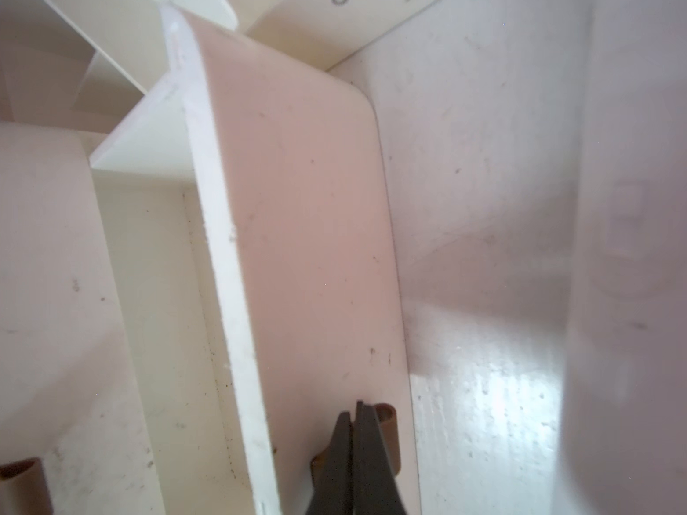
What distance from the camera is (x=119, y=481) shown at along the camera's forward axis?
137 millimetres

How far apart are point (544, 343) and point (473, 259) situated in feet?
0.11

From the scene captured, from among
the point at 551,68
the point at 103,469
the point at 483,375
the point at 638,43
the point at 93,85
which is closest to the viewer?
the point at 638,43

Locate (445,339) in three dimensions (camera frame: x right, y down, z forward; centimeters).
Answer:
(4.2, 3.1, 12.1)

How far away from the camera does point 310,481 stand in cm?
8.9

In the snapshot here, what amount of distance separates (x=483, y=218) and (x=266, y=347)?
8.2 centimetres

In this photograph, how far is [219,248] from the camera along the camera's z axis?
7.8 centimetres

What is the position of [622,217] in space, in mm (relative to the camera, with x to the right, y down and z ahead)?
(63, -8, 64)

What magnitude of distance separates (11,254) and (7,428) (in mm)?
61

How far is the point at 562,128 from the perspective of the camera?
0.280ft

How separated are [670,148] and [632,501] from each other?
0.08 metres

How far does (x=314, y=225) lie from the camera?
0.10 metres

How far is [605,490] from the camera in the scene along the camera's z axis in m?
0.07

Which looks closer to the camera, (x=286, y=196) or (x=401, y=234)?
(x=286, y=196)

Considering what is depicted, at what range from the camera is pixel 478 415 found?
11.6cm

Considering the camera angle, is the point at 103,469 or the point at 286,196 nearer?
the point at 286,196

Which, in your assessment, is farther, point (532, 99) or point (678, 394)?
point (532, 99)

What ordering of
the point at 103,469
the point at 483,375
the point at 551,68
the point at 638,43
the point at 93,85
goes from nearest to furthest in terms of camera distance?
the point at 638,43
the point at 551,68
the point at 483,375
the point at 103,469
the point at 93,85

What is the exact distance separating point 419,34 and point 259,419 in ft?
0.43

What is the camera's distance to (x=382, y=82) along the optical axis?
121 millimetres

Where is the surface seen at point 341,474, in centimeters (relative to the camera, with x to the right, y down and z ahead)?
(0.0, 4.7, 6.9)

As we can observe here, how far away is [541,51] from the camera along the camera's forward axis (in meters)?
0.09
